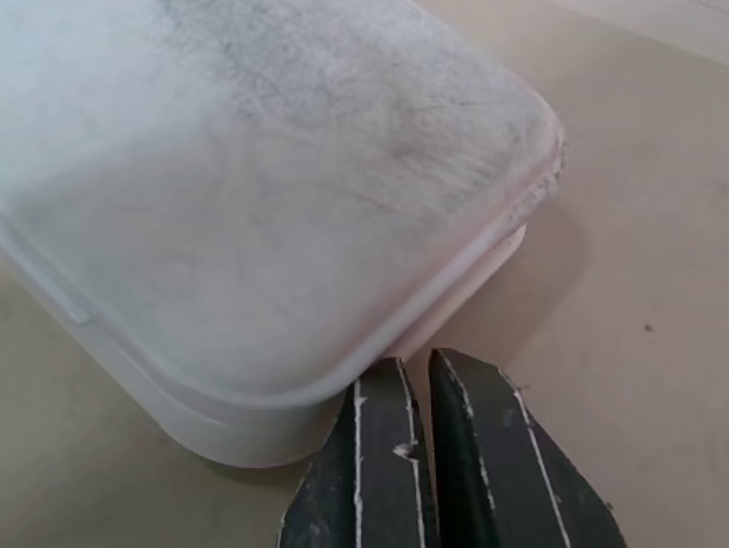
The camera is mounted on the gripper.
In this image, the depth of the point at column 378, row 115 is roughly 10cm.
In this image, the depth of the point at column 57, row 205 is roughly 9cm.
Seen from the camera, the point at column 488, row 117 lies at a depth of 11cm.
